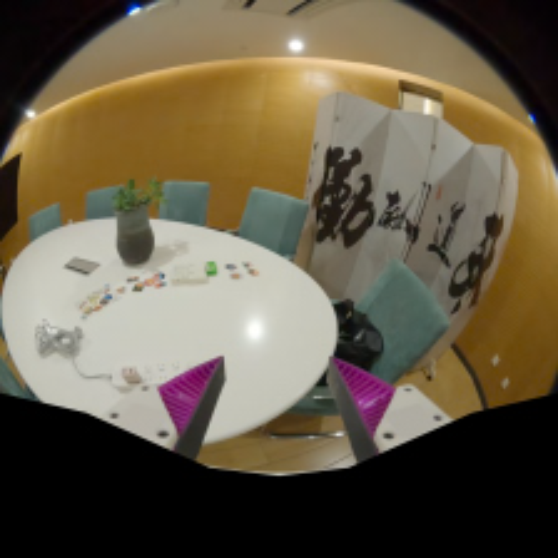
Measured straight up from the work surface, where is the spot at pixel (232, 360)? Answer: Its height is 0.000 m.
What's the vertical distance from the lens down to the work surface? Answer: It's 0.522 m up.
